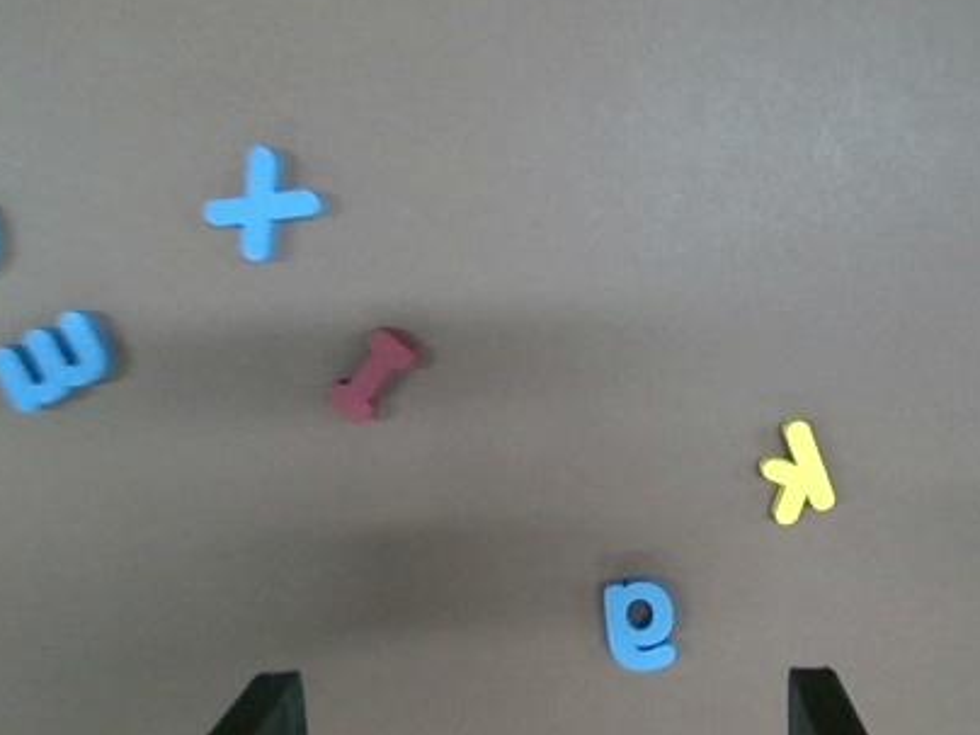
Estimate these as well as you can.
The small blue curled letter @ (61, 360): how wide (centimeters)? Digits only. 2.3
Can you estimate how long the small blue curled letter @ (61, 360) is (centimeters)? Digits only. 4.1
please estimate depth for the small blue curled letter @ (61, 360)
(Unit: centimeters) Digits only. 31.7
